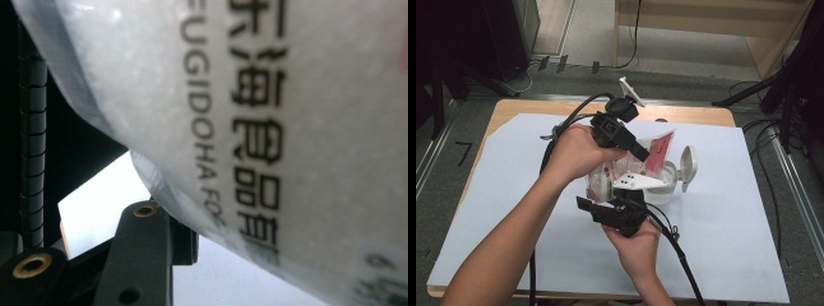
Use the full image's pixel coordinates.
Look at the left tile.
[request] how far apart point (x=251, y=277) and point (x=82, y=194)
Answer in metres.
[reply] around 0.282 m
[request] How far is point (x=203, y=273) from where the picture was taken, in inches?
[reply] around 9.2 in
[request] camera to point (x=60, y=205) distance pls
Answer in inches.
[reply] around 16.1 in
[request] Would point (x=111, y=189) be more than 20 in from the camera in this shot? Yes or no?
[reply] no
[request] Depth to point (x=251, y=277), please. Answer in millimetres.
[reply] around 214 mm
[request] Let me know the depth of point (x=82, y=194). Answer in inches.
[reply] around 15.7 in
